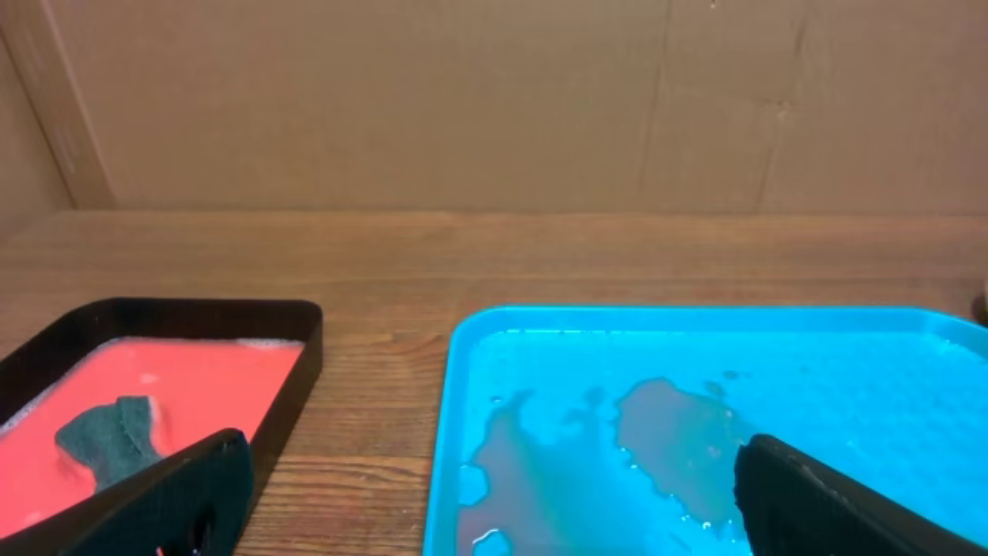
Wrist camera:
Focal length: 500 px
Q1. How far should the hand move laterally to line up with the light blue plate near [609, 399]? Give it in mm.
A1. Roughly 76 millimeters to the right for the light blue plate.

Q2. tcp to the light blue plate along the approach axis, how far
Give it in mm.
A2. That'd be 195 millimeters.

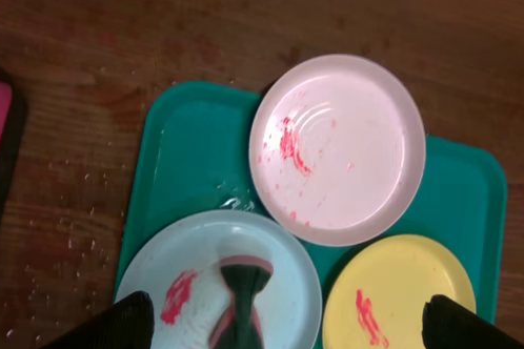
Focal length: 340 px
Q3. How far should the hand move laterally to line up with the teal tray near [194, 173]? Give it in mm.
A3. Roughly 90 millimeters to the left for the teal tray.

Q4. tcp to the teal tray along the approach axis, how far
Give it in mm.
A4. That'd be 227 millimeters.

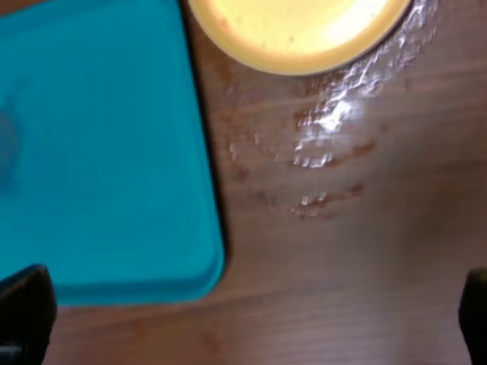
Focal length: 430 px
Q5. How far should the hand move laterally to line up with the light blue plate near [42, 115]? Give it in mm.
A5. Roughly 226 millimeters to the left for the light blue plate.

Q6. tcp to the light blue plate along the approach axis, how far
Give it in mm.
A6. That'd be 339 millimeters.

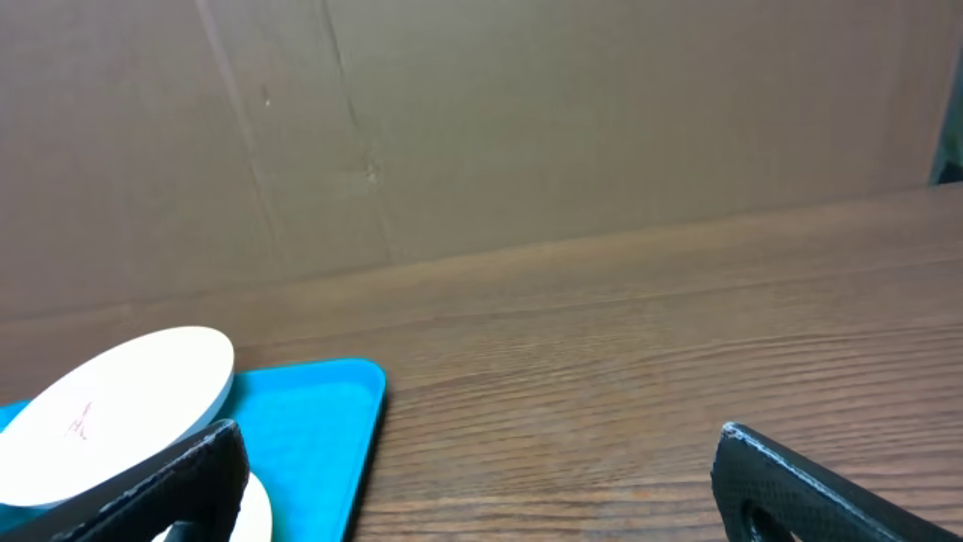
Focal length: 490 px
Q7. How far should the hand move laterally to line up with the teal tray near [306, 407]? Give it in mm.
A7. Roughly 145 millimeters to the left for the teal tray.

Q8. tcp to the teal tray along the approach axis, how far
Give it in mm.
A8. That'd be 251 millimeters.

